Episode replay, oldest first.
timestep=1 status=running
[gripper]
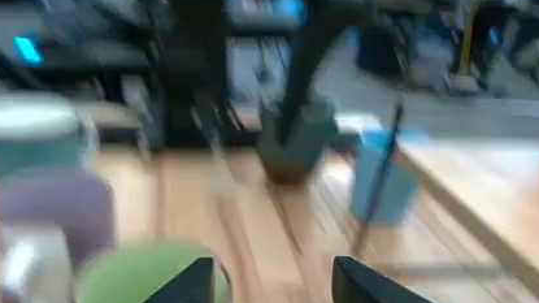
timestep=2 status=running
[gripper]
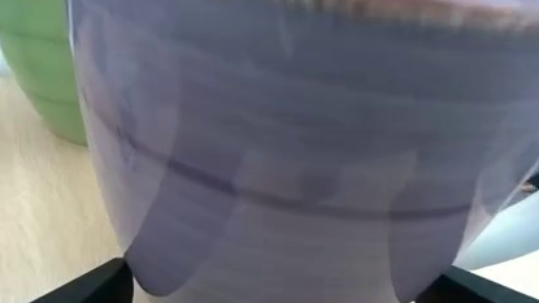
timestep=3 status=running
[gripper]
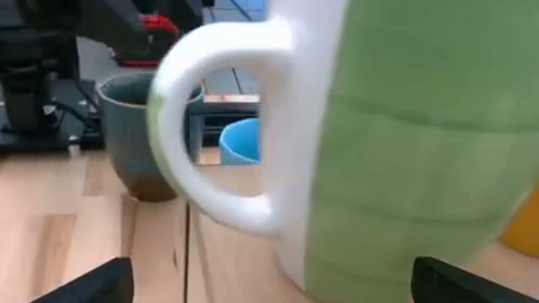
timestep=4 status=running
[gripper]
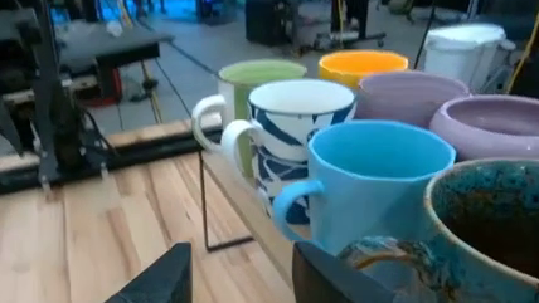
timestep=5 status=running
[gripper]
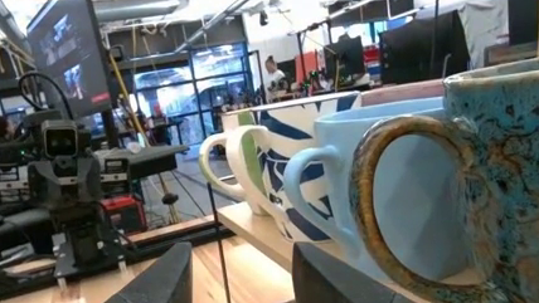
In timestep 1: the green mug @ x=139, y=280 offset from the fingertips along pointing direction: 0.139 metres.
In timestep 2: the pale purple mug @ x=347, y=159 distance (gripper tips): 0.054 metres.
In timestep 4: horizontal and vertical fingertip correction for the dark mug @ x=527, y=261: Right 0.159 metres; down 0.057 metres.
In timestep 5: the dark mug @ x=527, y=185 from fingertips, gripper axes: Right 0.090 metres; up 0.011 metres; forward 0.025 metres.
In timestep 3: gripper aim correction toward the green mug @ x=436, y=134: Right 0.034 metres; up 0.037 metres.
